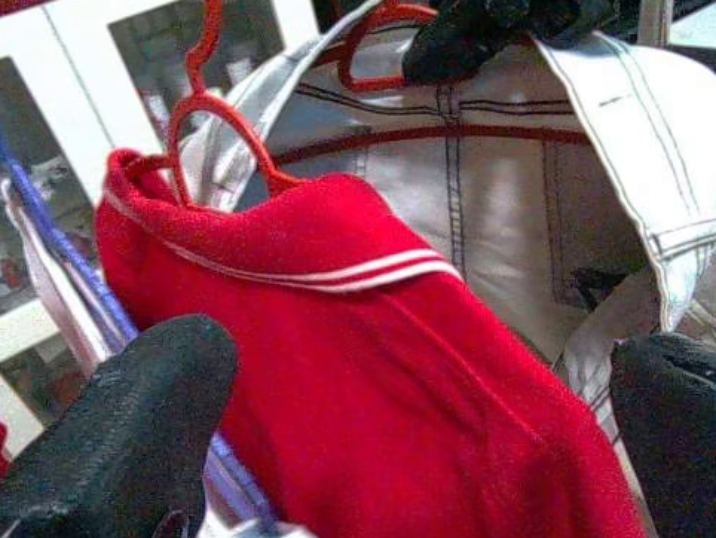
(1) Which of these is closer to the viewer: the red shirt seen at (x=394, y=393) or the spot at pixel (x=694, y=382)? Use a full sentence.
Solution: Looking at the red shirt seen at (x=394, y=393) and the spot at pixel (x=694, y=382), what sits nearer the lens is the spot at pixel (x=694, y=382).
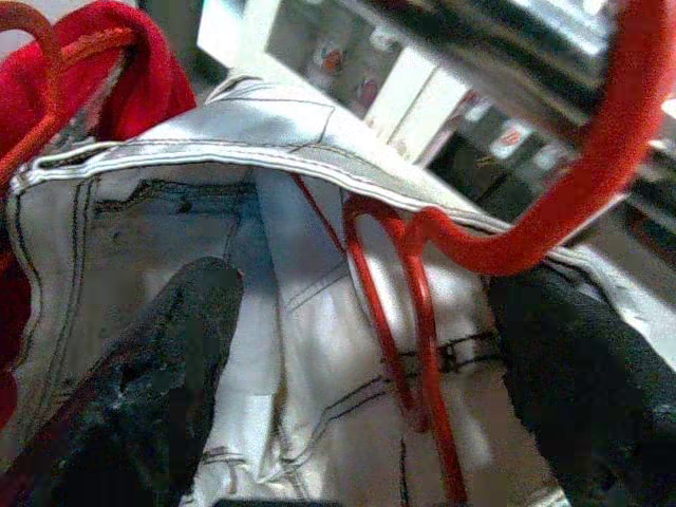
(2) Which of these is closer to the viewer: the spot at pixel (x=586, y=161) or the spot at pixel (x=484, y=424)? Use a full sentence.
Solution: Looking at the spot at pixel (x=586, y=161) and the spot at pixel (x=484, y=424), what sits nearer the lens is the spot at pixel (x=586, y=161).
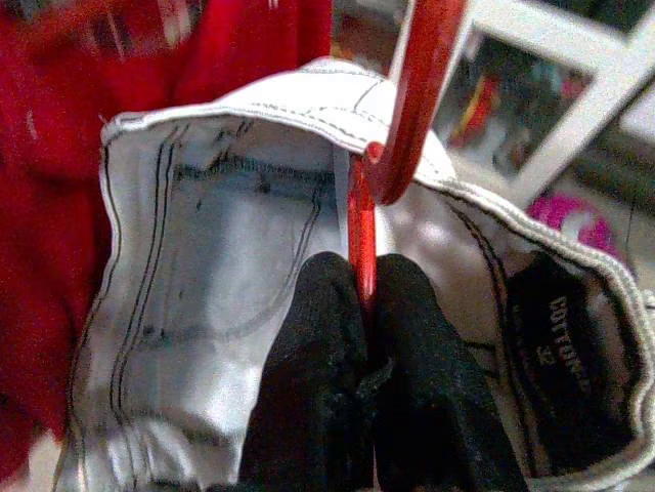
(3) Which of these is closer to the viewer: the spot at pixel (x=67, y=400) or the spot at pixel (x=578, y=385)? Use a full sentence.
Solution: Looking at the spot at pixel (x=67, y=400) and the spot at pixel (x=578, y=385), what sits nearer the lens is the spot at pixel (x=578, y=385).
